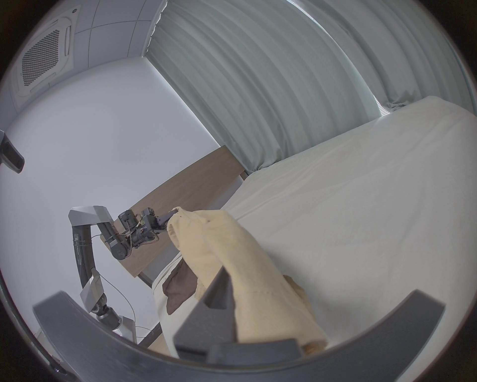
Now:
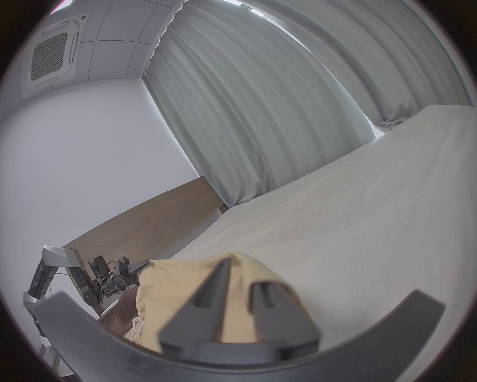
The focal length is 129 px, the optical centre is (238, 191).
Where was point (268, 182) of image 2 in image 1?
[286, 149]
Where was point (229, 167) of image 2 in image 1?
[250, 136]
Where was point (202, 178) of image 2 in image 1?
[223, 147]
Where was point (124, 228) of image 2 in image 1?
[164, 200]
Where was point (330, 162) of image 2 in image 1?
[341, 132]
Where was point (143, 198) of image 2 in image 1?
[173, 171]
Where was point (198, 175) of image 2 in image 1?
[219, 145]
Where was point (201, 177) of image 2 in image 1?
[222, 147]
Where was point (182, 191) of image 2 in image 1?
[208, 161]
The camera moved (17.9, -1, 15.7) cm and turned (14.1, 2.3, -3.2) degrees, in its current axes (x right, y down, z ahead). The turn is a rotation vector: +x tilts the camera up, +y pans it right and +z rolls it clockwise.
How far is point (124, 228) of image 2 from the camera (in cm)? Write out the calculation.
Same point in image 1: (164, 200)
Lens distortion: too large to triangulate
Depth ≈ 72.0 cm
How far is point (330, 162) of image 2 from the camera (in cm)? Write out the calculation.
Same point in image 1: (341, 132)
Lens distortion: too large to triangulate
Depth ≈ 75.5 cm
